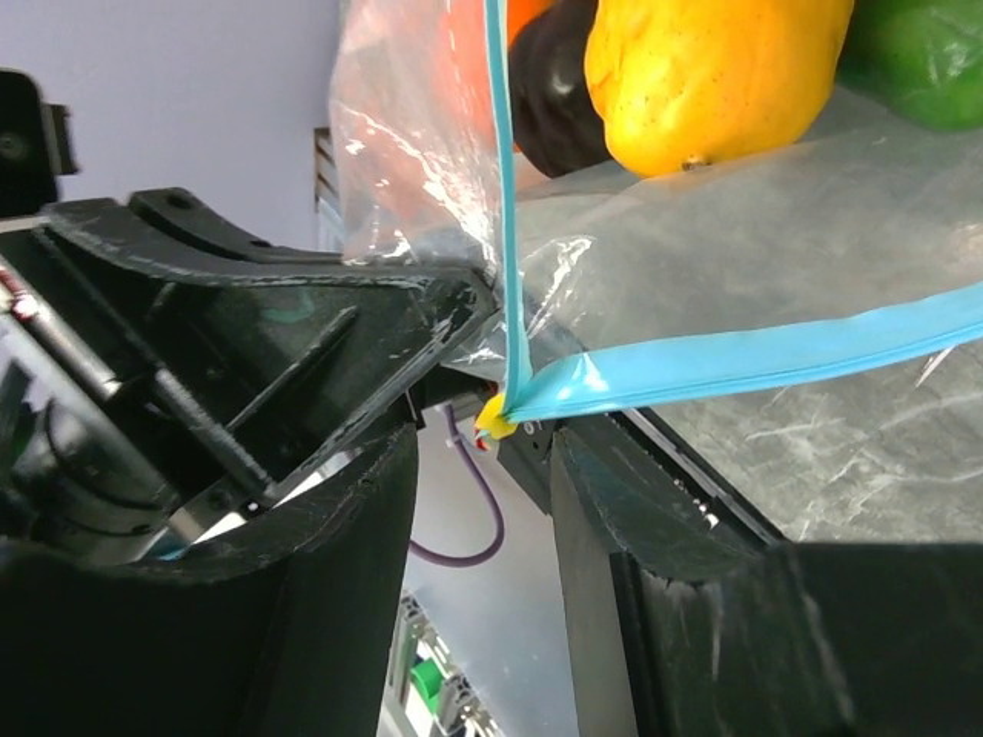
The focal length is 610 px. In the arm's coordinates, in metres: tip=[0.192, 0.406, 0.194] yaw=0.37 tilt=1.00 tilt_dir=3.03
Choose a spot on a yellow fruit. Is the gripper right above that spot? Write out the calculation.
Yellow fruit: pixel (714, 69)
Spot straight below the gripper: (848, 292)
Gap right in the picture: about 0.014 m, after correcting for the viewing angle (in raw pixels, the point is left of the landing spot)
Gap up in the picture: about 0.083 m
Picture right, in the arm's axes = (cos(yaw), sin(yaw)) = (cos(0.37), sin(0.37)) = (0.932, 0.362)
Picture up, in the arm's axes = (-sin(yaw), cos(yaw)) = (-0.362, 0.932)
Move = gap right * picture right + gap up * picture up = 0.014 * (0.932, 0.362) + 0.083 * (-0.362, 0.932) = (-0.017, 0.082) m
Goal = tip + move = (0.192, 0.406) + (-0.017, 0.082) = (0.175, 0.488) m
Length of the move = sqrt((-0.017)^2 + 0.082^2) = 0.084 m
Lined up (within 0.02 m)? 0.084 >= 0.02, so no
